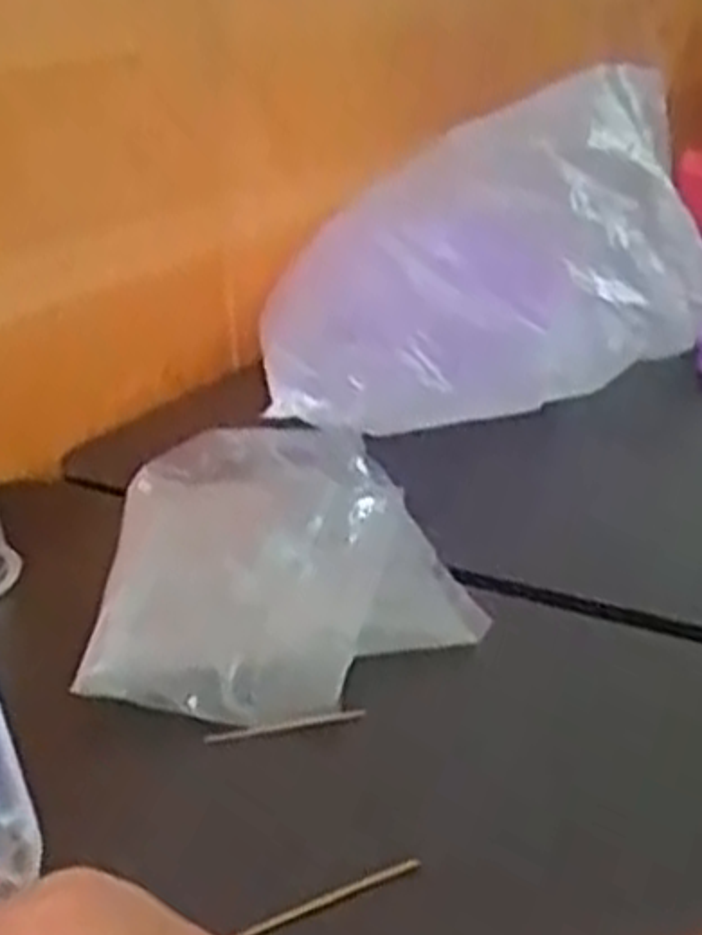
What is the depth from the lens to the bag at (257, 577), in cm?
56.1
